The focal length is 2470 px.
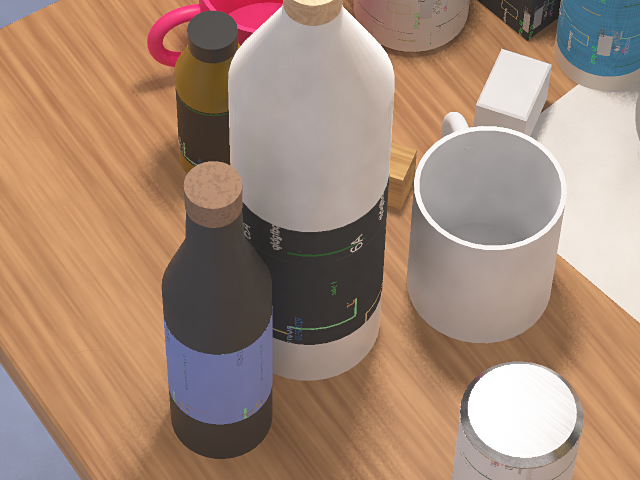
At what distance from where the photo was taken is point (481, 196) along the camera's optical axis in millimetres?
1506

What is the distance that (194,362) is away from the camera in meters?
1.354

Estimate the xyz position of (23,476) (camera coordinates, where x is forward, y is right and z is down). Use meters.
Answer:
(2.485, -0.298, 0.238)

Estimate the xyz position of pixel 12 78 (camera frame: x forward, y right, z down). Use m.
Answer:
(1.595, -0.199, -0.104)

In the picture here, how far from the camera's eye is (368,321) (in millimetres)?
1448

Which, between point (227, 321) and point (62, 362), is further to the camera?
point (62, 362)

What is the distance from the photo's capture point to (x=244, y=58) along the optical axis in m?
1.288

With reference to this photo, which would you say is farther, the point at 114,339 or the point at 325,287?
the point at 114,339

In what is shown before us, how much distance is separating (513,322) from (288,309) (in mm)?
149

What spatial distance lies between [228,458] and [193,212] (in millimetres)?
224

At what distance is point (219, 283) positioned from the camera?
130.5 cm

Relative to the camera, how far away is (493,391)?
1323 millimetres

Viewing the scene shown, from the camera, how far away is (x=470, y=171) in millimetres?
1484

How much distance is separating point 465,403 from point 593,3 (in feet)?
1.072

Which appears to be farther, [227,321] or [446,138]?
[446,138]

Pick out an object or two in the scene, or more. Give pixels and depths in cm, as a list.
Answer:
- bottle (205, 89): 147.4 cm

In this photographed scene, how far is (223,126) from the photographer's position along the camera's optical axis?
1499 millimetres

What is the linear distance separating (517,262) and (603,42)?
0.671ft
